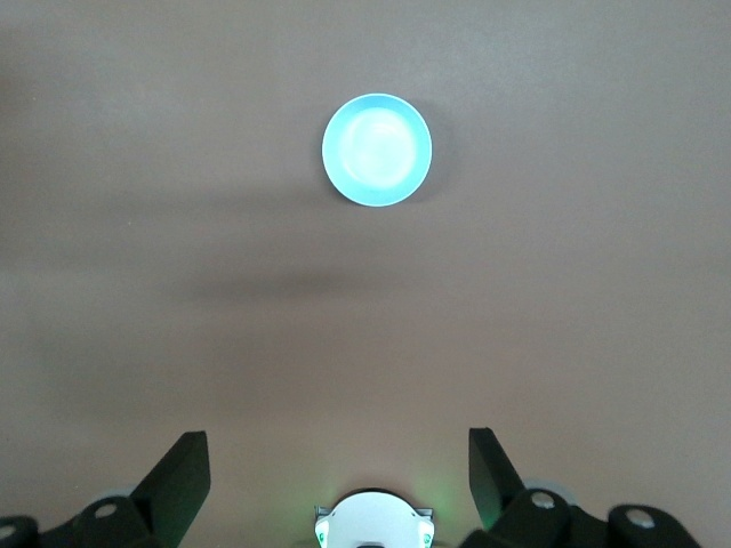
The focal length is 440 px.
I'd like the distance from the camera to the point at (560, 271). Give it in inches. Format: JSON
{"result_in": 22}
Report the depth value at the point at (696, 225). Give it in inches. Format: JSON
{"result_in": 21}
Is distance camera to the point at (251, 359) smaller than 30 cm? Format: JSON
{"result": false}
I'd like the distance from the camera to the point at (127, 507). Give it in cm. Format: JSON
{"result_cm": 11}
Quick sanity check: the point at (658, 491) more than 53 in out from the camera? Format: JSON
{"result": false}
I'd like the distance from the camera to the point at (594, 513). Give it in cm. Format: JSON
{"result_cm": 67}
